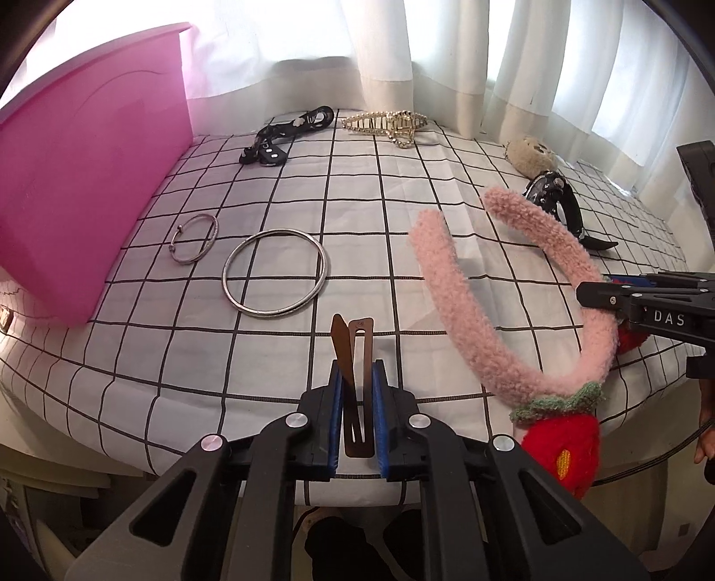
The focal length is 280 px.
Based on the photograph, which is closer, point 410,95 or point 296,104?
point 410,95

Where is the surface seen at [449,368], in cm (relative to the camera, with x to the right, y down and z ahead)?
(5.1, 3.9, 14.3)

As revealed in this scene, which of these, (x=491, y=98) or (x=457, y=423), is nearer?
(x=457, y=423)

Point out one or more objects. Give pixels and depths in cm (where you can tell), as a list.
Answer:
- large silver bangle (275, 273)
- pink storage bin (90, 166)
- small bangle (195, 239)
- brown snap hair clip (355, 358)
- black strap (286, 132): 27.3 cm

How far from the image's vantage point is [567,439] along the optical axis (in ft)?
0.285

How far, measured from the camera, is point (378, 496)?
108 mm

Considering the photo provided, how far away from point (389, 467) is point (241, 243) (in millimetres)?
176

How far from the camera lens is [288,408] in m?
0.129

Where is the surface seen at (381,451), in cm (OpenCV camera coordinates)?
(0.7, 4.4, 7.0)

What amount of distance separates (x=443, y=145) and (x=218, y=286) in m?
0.290

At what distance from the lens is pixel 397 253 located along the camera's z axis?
0.187m

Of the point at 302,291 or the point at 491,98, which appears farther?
the point at 491,98

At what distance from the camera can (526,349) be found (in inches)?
5.85

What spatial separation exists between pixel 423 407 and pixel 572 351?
0.399ft

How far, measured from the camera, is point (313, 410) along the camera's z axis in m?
0.084

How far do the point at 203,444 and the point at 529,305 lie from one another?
200 millimetres

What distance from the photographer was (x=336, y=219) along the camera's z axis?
8.01 inches

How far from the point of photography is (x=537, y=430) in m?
0.104
